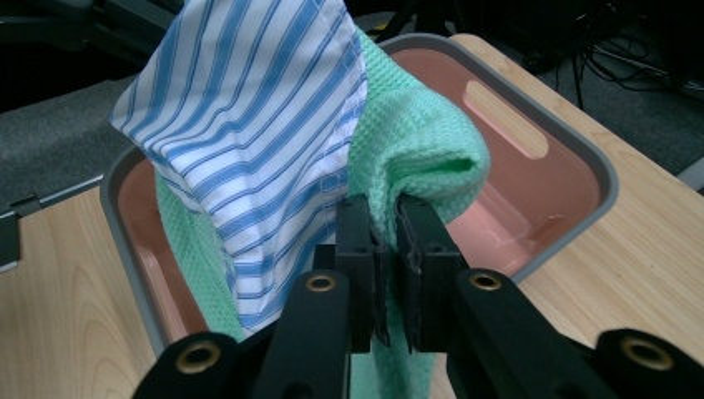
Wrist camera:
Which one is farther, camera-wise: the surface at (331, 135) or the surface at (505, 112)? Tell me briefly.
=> The surface at (505, 112), I'd say.
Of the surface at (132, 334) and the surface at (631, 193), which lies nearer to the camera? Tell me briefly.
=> The surface at (132, 334) is nearer the lens.
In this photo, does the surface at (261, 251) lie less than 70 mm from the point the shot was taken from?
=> no
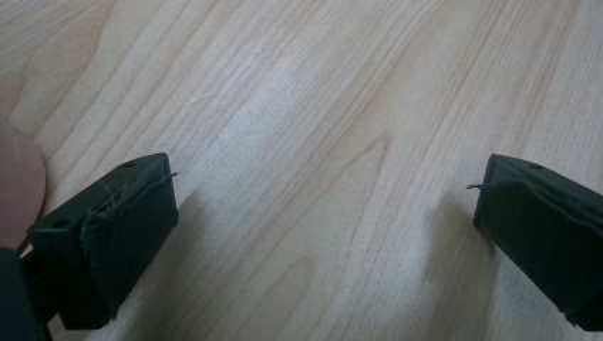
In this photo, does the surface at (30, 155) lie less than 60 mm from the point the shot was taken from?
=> no
